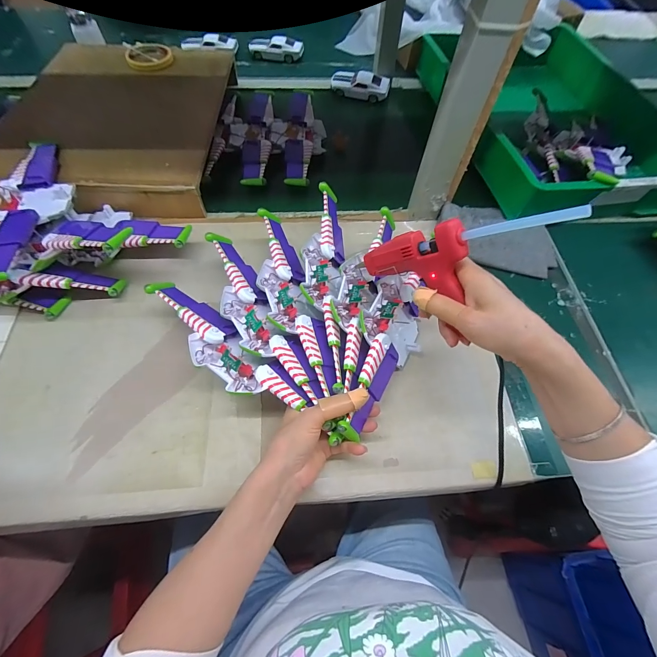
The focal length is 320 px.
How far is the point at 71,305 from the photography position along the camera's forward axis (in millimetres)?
452

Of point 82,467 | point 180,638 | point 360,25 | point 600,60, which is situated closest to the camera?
point 180,638

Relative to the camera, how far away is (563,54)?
0.776 meters

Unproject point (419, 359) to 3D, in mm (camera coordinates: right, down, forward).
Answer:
(124, 42, 439)

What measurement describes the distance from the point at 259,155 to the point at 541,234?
514 millimetres

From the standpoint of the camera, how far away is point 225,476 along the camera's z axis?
1.161ft

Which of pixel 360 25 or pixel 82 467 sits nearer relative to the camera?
pixel 82 467

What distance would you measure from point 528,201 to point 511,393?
12.26 inches

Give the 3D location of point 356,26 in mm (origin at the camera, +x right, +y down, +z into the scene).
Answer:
(77, -823, 880)

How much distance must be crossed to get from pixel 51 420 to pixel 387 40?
92.0 centimetres

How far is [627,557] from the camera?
0.277 metres

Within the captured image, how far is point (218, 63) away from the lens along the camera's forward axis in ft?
2.242

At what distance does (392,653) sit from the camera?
7.46 inches

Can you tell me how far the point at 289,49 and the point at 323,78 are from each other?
13.4 cm

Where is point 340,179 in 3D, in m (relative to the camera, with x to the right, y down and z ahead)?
(0.037, -0.449, 0.974)

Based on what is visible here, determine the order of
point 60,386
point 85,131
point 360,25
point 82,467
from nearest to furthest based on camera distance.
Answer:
point 82,467, point 60,386, point 85,131, point 360,25

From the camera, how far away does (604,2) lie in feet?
4.213

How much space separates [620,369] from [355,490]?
394 mm

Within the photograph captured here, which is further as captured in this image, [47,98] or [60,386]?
[47,98]

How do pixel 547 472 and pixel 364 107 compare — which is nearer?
pixel 547 472

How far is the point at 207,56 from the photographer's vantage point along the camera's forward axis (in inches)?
27.12

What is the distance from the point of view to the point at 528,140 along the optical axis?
62.2 cm

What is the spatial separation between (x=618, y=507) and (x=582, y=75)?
92.8 cm
